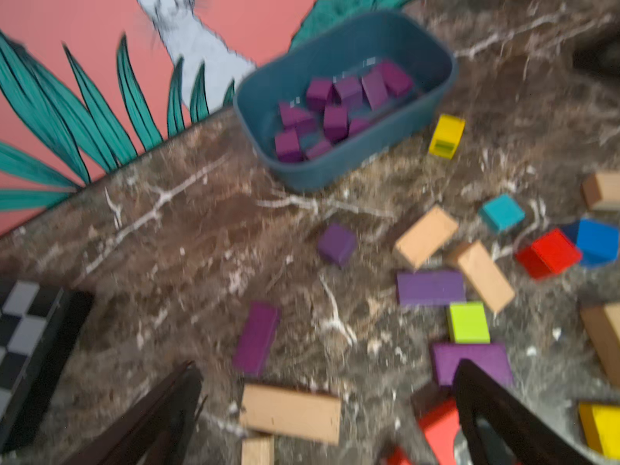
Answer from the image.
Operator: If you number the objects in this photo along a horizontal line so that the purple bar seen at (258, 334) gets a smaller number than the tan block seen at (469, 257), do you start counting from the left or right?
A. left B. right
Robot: A. left
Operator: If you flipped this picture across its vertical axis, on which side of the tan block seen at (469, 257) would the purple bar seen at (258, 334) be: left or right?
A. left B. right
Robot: B. right
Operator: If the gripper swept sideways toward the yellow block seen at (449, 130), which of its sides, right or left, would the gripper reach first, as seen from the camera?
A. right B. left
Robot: B. left
